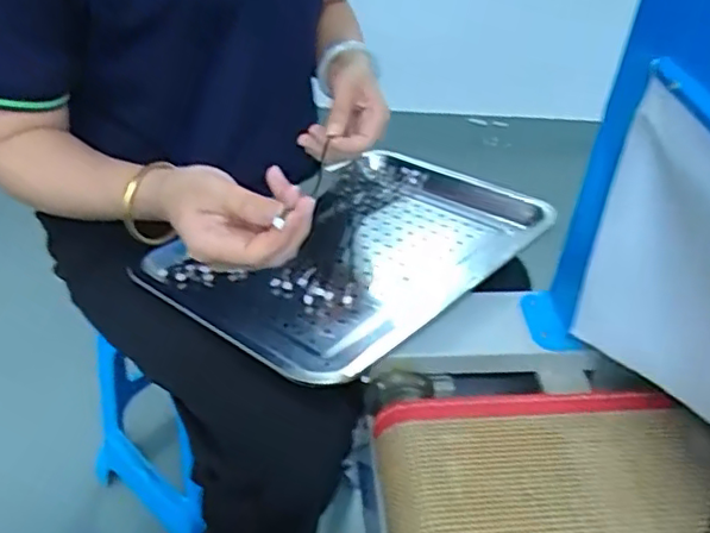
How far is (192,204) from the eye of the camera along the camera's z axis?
1.668 feet

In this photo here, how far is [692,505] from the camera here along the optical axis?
1.749 ft

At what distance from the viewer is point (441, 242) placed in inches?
30.65

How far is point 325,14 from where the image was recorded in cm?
93.9

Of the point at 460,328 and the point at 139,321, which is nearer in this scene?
the point at 460,328

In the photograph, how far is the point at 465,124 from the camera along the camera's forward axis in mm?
2134

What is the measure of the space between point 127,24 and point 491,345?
1.479 feet

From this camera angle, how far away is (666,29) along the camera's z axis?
0.525 meters

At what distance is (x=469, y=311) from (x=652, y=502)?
23.4 centimetres

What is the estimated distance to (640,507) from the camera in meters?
0.534

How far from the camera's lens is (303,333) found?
0.640 metres

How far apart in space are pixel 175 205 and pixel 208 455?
10.53 inches

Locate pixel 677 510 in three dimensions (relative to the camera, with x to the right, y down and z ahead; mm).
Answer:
(246, 187, 530)

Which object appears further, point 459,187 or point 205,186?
point 459,187

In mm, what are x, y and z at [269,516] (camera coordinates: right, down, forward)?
(-80, 234, 654)

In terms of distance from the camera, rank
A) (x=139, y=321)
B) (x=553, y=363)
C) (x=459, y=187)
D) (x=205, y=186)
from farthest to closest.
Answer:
(x=459, y=187) → (x=139, y=321) → (x=553, y=363) → (x=205, y=186)

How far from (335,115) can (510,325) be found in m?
0.271

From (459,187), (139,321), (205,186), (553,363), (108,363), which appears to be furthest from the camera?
(108,363)

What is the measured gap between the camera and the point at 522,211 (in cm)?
78.9

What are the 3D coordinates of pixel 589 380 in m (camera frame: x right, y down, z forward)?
(0.219, 0.106, 0.649)

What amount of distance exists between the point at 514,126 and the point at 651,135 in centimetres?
176.0

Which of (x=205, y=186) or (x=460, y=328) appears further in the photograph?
(x=460, y=328)

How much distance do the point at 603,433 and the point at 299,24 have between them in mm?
560
